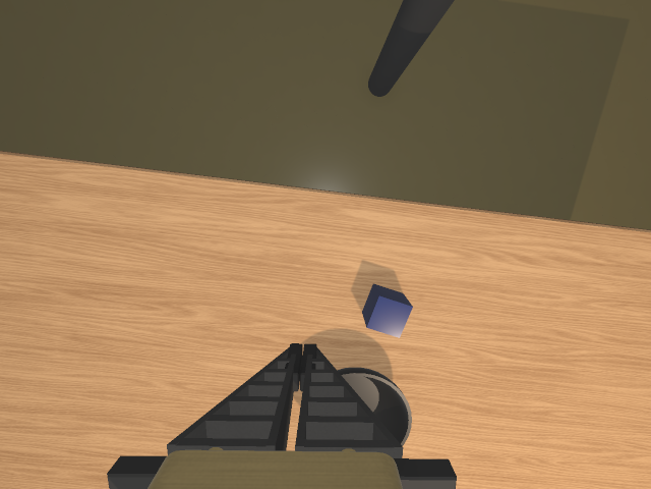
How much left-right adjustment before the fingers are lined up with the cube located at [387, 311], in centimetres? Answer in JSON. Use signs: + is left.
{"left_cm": -6.3}

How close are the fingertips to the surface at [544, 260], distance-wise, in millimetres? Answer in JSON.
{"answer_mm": 245}

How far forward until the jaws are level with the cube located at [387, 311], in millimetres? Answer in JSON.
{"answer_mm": 89}

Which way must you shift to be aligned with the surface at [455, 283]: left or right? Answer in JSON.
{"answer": "right"}

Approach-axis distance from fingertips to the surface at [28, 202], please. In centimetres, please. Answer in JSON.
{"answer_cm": 11.6}

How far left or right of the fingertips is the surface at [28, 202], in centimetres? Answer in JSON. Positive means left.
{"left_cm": 24.6}

